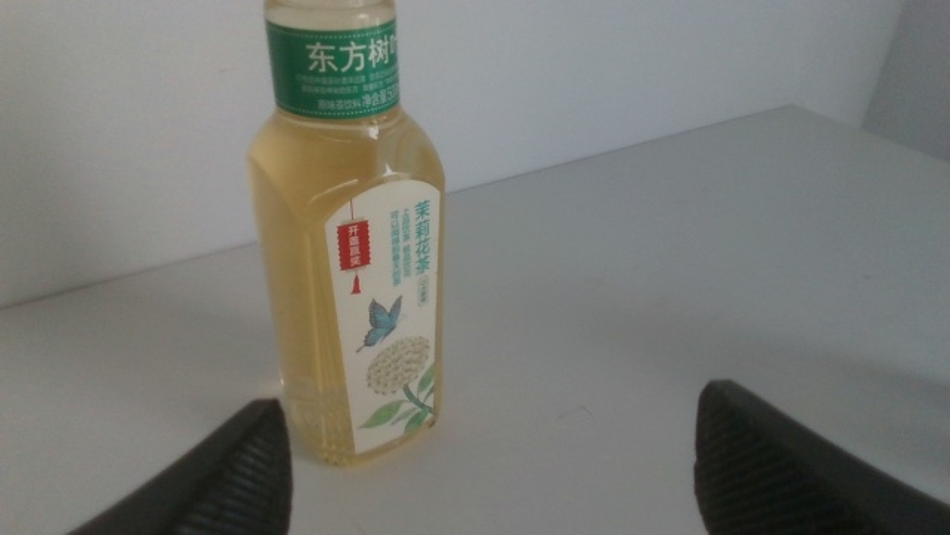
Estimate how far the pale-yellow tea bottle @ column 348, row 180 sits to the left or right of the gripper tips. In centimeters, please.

left: 4.3

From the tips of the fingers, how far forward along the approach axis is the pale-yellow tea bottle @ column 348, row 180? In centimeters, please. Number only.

10.4

